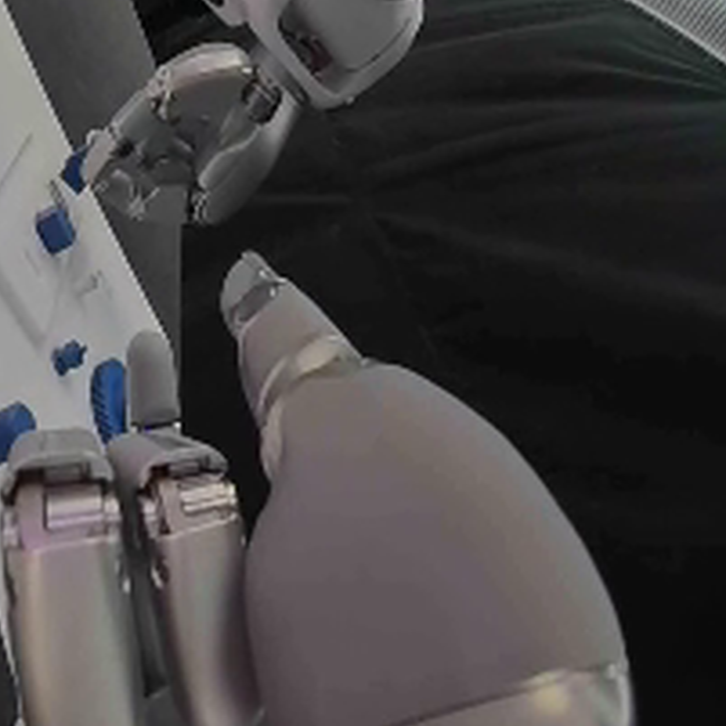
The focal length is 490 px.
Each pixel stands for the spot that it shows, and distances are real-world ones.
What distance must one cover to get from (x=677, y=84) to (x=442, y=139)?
76.2 cm

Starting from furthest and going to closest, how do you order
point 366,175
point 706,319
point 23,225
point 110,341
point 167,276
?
point 366,175 > point 706,319 > point 167,276 > point 110,341 > point 23,225

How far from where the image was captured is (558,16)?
5.291 ft

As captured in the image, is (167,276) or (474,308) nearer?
(167,276)

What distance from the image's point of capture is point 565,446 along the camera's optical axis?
0.673 meters

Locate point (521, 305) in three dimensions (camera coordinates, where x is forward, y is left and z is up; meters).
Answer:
(0.849, -0.282, 0.082)

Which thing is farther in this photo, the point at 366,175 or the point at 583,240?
the point at 366,175

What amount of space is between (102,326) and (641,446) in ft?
2.261

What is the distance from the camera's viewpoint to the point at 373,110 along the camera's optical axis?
4.617 feet

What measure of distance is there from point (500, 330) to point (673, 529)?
14.78 inches

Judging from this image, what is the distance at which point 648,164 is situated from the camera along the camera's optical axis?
40.97 inches

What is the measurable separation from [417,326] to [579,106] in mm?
823

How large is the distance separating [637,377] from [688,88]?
980 millimetres

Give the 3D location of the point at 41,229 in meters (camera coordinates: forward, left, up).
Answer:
(0.251, 0.193, 0.068)

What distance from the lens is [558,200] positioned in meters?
1.013

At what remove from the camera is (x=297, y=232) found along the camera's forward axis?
1.079 metres

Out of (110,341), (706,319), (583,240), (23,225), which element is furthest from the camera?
(583,240)

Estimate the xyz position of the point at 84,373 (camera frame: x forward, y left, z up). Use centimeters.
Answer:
(28.8, 18.2, -0.5)

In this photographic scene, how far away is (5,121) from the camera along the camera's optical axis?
0.234 metres

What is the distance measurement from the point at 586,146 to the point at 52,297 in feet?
3.977

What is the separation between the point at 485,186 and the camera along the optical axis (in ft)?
3.562

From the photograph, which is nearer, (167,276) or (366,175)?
(167,276)

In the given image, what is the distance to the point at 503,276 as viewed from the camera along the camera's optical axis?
90.0 cm
